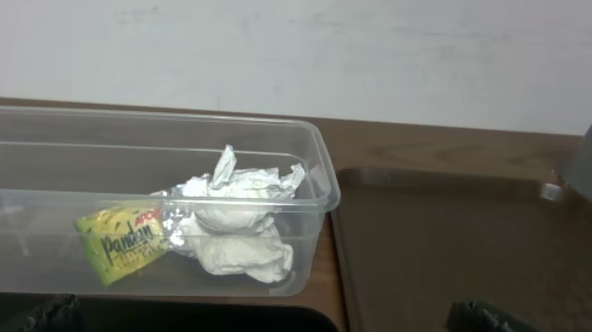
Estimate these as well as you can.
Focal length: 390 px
Operator: How far is the point at <12, 9> to the point at <518, 256>? Measure in centimetres. Round it. Leave out the unit.
Robot: 70
Operator: At what distance from the camera does the point at <354, 40> appear? Measure in centimetres. Round it. Leave out the unit.
Robot: 58
Operator: From the camera's point of view, is the point at <576, 28> more than 30 centimetres away?
Robot: Yep.
Operator: Out of the point at <12, 9> and the point at <518, 256>, which is closer in?
Robot: point at <518, 256>
